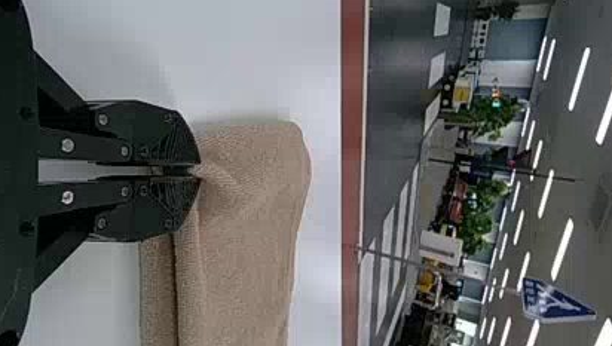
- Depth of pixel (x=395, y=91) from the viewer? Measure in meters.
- I'd estimate 4.014 m.
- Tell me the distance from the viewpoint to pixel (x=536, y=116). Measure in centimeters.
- 1059.2 cm or so.
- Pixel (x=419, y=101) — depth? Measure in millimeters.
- It's about 5697 mm away.
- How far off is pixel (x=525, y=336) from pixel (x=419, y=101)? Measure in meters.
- Roughly 5.805 m in a straight line.
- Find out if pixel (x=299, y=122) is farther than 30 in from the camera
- No
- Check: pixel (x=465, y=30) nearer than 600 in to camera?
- Yes
